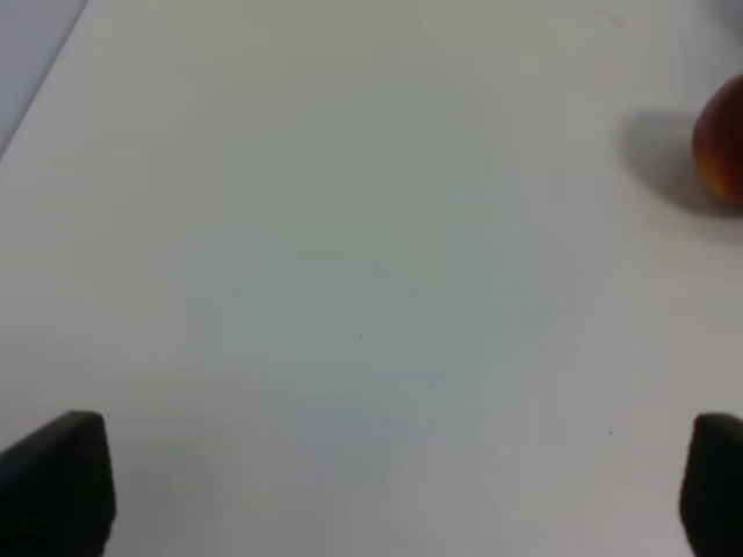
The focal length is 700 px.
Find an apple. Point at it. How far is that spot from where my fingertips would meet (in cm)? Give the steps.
Where the fingertips would meet: pixel (397, 454), depth ≈ 12.4 cm
Apple: pixel (722, 139), depth ≈ 39.1 cm
Forward = object depth − fingertip depth = 39.1 − 12.4 = 26.7 cm
Right of the fingertips ≈ 18.6 cm
Down from the fingertips ≈ -10.9 cm
Total distance = √(forward² + right² + down²) = √(26.7² + 18.6² + (-10.9)²) = 34.3 cm
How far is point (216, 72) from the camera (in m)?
0.471
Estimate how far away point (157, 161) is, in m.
0.432
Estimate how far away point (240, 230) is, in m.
0.408
